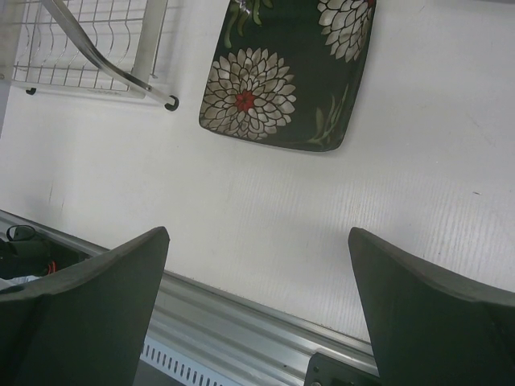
My fingers vs the rack located at (90, 46): how far apart, left to right? Roughly is fine. Say it as you would aloud. Answer: Left one hundred eighty-three millimetres.
How far away from the viewer does the rack located at (90, 46) sit? Roughly is fine. Say it as you would aloud. Answer: Three hundred forty-one millimetres.
